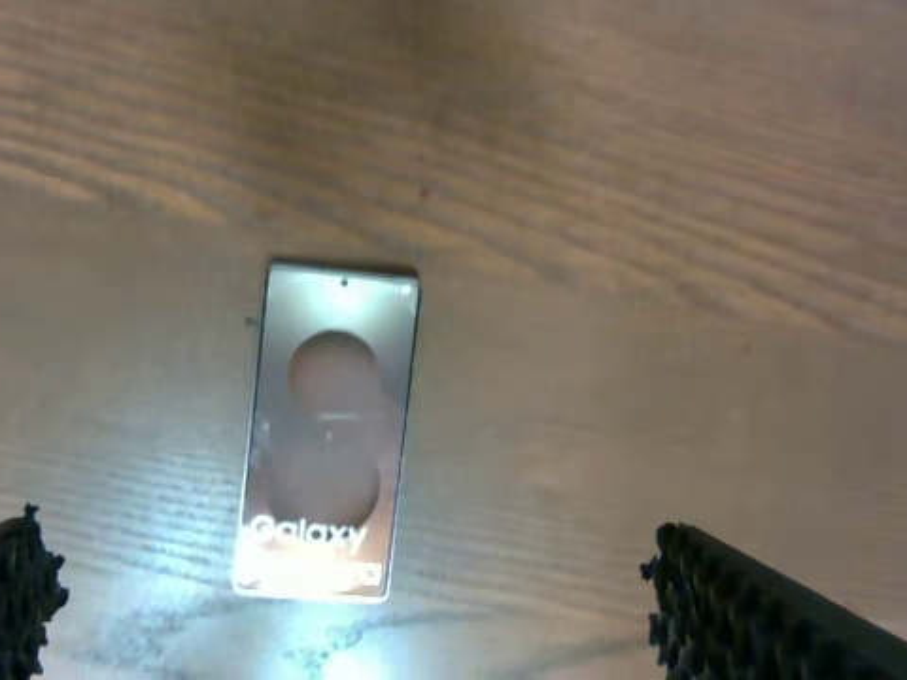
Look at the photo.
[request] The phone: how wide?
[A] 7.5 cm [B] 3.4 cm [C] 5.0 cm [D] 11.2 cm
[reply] [A]
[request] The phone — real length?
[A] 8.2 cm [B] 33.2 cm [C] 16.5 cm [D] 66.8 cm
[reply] [C]
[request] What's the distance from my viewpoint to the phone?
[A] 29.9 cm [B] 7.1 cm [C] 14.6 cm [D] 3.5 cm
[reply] [A]
